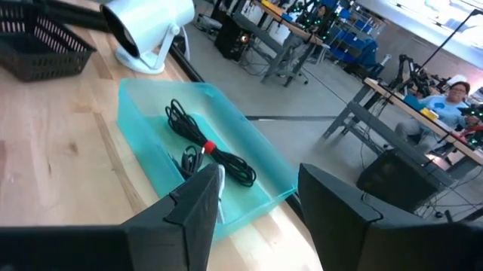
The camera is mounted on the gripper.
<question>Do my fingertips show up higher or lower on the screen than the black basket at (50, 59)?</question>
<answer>In the photo, the fingertips appear lower than the black basket at (50, 59).</answer>
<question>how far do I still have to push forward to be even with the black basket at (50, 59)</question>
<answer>Estimated 25.9 centimeters.</answer>
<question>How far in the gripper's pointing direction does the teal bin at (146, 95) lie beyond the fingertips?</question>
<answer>Estimated 28.2 centimeters.</answer>
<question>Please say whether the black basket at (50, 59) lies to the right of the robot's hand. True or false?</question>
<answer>false</answer>
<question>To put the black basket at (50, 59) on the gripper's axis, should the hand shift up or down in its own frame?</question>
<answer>Move the gripper up.</answer>
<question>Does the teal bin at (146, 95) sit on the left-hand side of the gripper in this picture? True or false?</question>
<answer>true</answer>
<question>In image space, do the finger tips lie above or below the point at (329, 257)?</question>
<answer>In the camera image, the finger tips are above the point at (329, 257).</answer>
